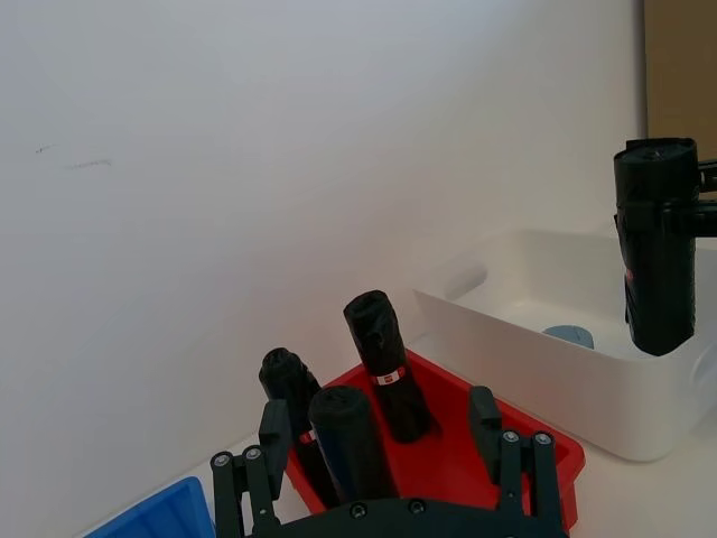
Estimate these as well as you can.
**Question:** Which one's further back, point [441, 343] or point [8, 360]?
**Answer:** point [441, 343]

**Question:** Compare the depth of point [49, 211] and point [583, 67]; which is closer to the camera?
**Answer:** point [49, 211]

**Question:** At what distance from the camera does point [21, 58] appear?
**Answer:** about 378 millimeters

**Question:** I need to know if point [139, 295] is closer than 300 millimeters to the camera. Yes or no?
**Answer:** no

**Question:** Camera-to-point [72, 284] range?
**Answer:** about 422 millimeters

